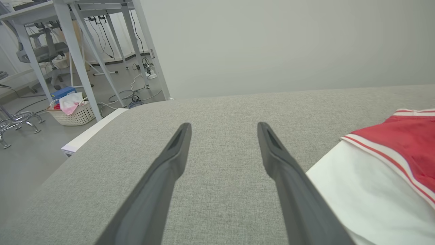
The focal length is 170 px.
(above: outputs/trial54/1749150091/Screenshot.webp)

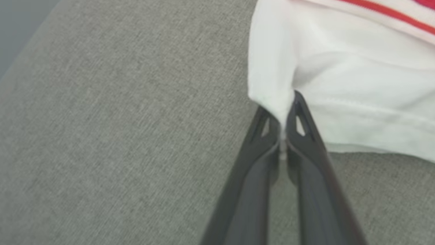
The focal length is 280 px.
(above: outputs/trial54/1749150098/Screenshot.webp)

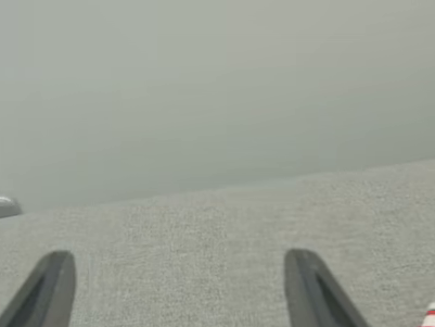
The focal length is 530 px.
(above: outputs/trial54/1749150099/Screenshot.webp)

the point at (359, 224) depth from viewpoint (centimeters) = 35.1
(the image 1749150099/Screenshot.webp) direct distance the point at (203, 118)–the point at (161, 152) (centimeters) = 6.9
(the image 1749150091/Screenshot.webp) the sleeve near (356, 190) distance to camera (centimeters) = 17.5
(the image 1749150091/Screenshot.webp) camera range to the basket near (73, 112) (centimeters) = 111.3
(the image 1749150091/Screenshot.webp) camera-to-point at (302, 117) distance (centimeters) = 29.4
